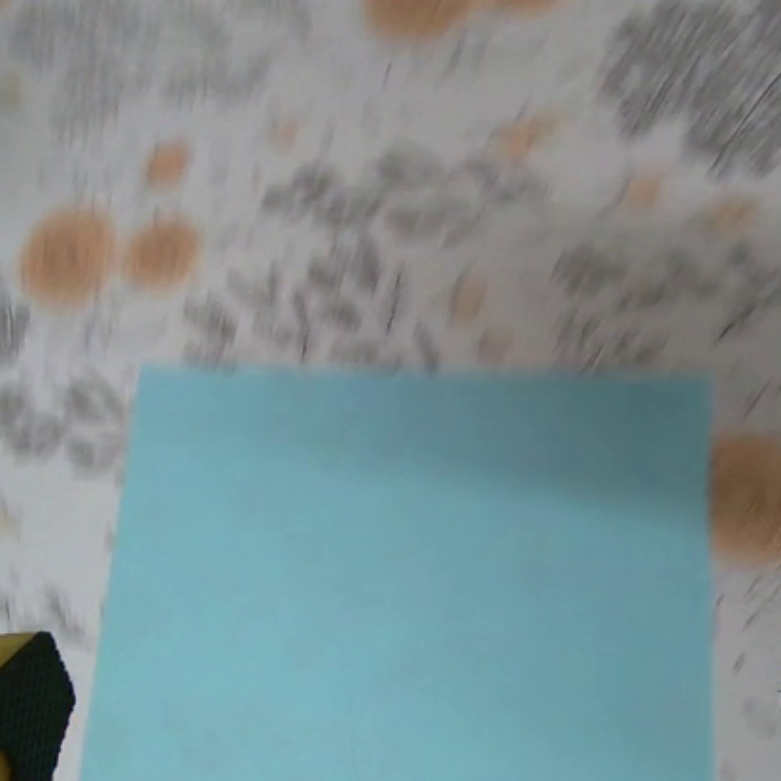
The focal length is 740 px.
Input: what's the side-to-side gap from the fingers to the blue paper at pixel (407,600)
Output: 0.4 cm to the left.
Input: How far is the blue paper beyond where the jaws currently end, along the gripper axis?
Output: ~11.2 cm.
